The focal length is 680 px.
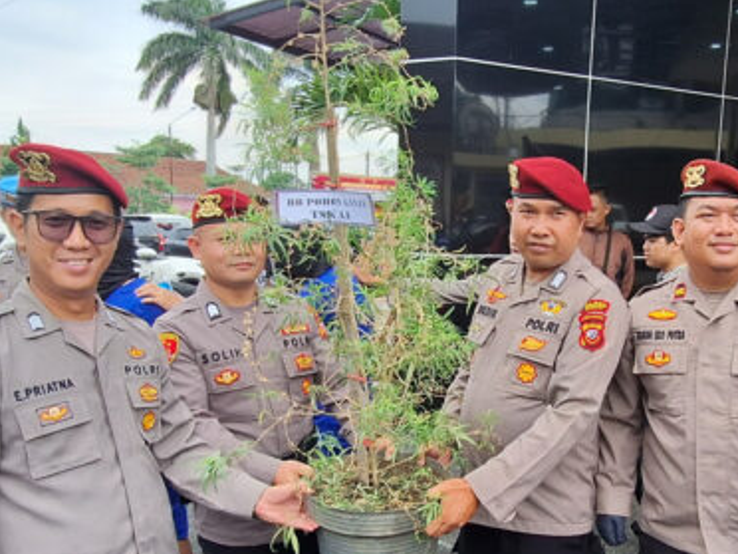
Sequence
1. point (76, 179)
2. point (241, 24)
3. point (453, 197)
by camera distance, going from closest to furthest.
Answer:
point (76, 179) < point (453, 197) < point (241, 24)

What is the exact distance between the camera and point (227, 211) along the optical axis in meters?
2.41

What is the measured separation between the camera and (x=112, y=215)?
162cm

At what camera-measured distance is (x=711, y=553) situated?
1.78 meters

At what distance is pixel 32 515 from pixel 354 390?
2.46 ft

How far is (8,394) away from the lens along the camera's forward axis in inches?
59.5

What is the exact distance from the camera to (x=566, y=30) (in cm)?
517

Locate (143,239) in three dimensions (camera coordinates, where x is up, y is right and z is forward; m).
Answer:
(1.08, -6.36, 20.20)

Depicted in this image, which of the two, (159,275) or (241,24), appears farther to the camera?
(159,275)

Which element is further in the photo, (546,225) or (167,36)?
(167,36)

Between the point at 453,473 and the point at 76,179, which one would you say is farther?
the point at 453,473

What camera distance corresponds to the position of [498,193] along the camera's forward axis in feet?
16.5

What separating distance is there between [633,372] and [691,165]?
0.64 metres

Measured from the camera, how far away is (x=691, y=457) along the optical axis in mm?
1849

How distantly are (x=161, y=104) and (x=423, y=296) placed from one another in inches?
1342

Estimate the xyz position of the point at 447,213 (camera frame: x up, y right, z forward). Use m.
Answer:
(0.47, 0.59, 4.97)

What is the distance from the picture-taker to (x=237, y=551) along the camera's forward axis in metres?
2.23

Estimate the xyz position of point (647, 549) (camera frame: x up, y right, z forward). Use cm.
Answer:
(-82, 85, 198)

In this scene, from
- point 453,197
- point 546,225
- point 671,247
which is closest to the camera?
point 546,225

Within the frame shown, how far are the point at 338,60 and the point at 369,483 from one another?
3.49 ft

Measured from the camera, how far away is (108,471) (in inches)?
63.0

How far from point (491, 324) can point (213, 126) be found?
28.7 metres

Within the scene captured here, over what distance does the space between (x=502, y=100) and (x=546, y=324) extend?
342 centimetres
